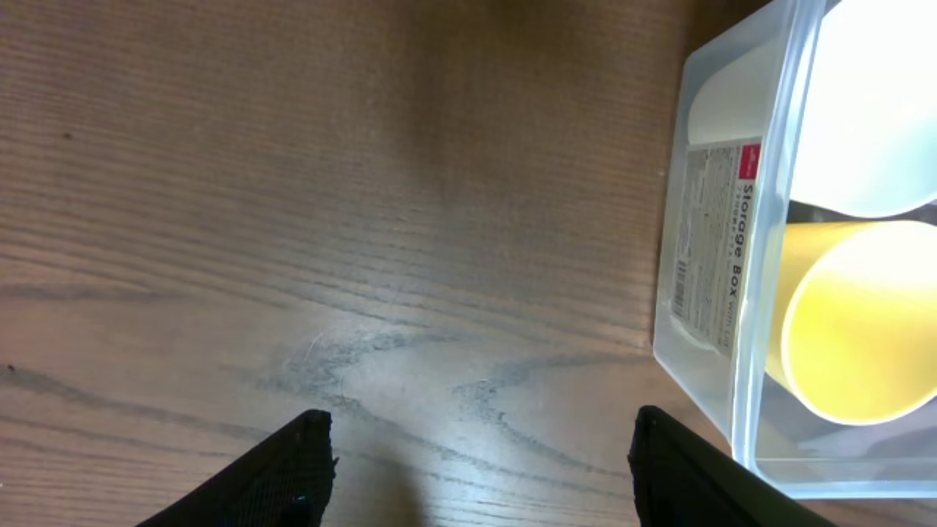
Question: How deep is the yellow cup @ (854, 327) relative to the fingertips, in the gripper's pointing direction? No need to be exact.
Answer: 10 centimetres ahead.

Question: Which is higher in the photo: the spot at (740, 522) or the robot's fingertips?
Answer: In the photo, the robot's fingertips appear higher than the spot at (740, 522).

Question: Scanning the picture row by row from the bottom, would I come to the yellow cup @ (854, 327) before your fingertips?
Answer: No.

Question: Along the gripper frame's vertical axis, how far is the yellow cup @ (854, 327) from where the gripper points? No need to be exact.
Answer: It's 4 centimetres down in the gripper's frame.

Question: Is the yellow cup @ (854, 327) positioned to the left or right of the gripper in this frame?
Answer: Going by the photo, right.

